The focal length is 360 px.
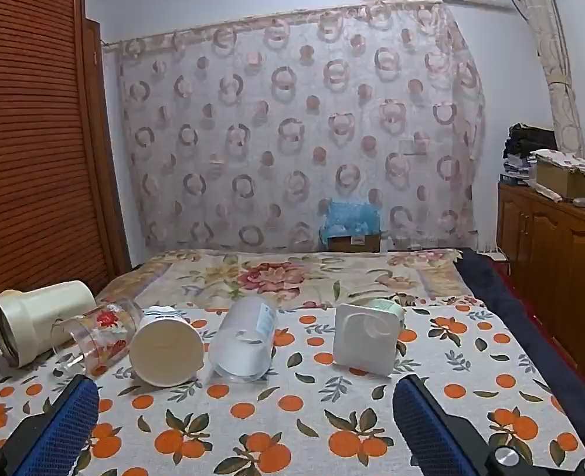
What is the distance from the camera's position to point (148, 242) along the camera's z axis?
2408 mm

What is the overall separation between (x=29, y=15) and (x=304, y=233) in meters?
1.913

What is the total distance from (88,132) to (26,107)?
34.5cm

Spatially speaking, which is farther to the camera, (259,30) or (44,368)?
(259,30)

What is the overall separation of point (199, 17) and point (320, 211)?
1.515 m

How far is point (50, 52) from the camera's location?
3.272ft

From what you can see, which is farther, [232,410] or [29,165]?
[29,165]

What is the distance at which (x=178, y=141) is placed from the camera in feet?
7.257

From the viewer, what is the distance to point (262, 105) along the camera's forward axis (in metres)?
2.117

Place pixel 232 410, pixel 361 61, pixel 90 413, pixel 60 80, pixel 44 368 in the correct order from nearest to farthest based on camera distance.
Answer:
pixel 90 413, pixel 232 410, pixel 44 368, pixel 60 80, pixel 361 61

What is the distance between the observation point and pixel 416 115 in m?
2.006

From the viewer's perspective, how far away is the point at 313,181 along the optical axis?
7.236ft

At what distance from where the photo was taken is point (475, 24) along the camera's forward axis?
1.803 meters

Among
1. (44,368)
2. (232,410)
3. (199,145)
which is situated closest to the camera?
(232,410)

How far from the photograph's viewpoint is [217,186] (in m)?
2.269

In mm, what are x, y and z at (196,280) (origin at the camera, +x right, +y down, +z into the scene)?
(-361, 157, 1326)

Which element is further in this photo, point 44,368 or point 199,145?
point 199,145

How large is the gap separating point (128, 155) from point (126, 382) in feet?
7.493

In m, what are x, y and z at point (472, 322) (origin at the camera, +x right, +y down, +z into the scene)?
(0.222, 0.095, 0.392)

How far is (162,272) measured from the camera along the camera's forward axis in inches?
53.14

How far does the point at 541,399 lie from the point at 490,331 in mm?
126

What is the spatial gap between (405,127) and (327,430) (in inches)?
81.63

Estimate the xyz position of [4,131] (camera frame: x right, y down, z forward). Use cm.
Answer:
(-87.3, -36.8, 82.9)
